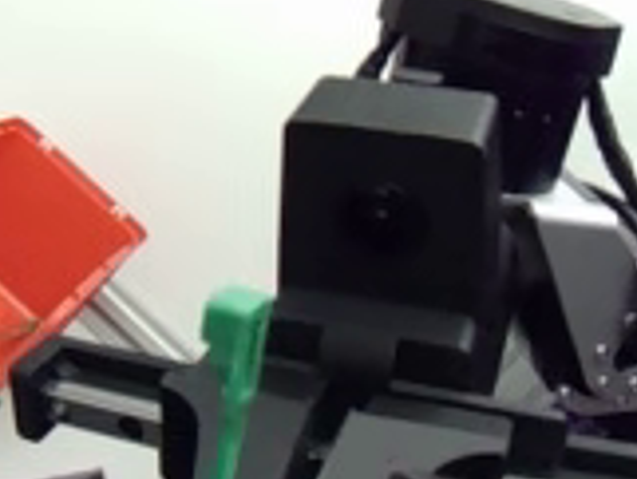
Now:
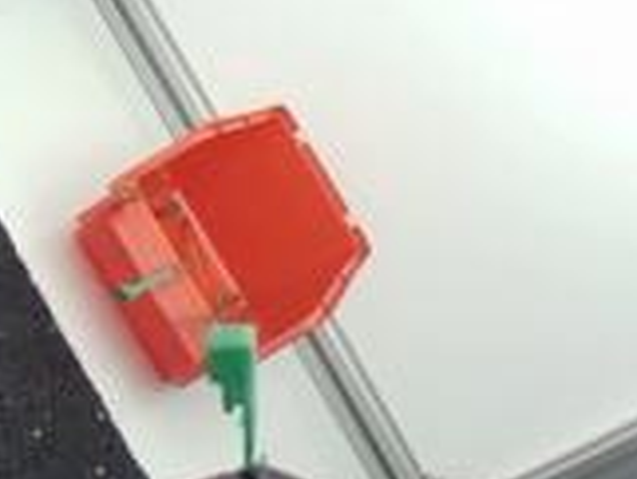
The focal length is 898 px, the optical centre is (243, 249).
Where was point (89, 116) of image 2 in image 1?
out of view
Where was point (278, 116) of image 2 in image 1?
[16, 129]
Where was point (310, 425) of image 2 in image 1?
hidden
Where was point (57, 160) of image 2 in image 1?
out of view
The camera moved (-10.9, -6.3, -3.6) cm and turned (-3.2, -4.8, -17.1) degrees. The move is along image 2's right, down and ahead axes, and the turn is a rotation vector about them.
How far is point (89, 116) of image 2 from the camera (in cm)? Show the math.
Same point in image 1: out of view, so can't triangulate
Depth by eye ≈ 71.0 cm
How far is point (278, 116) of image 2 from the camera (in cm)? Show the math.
Same point in image 1: (16, 129)
Lens distortion: too large to triangulate
Depth by eye ≈ 72.2 cm
